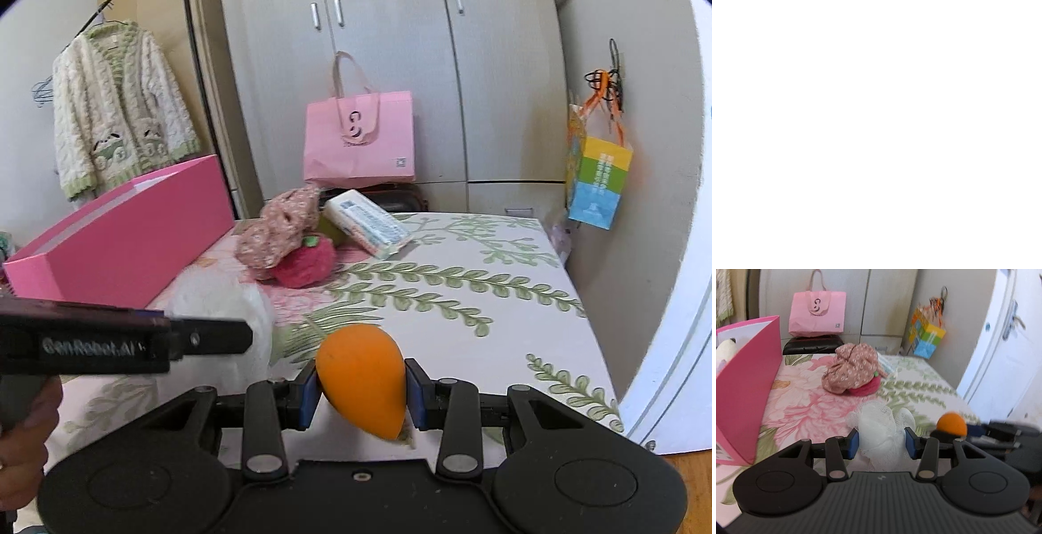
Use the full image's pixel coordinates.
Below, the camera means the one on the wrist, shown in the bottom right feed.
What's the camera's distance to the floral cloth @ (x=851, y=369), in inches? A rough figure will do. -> It's 9 inches away.
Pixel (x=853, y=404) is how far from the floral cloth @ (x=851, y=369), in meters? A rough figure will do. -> I'd say 0.06 meters.
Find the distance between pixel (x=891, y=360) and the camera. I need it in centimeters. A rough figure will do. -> Approximately 40 centimeters.
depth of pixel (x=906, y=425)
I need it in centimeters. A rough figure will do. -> 15 centimeters or so.
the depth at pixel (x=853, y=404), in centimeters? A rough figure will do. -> I'd say 24 centimeters.
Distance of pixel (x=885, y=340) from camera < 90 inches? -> yes
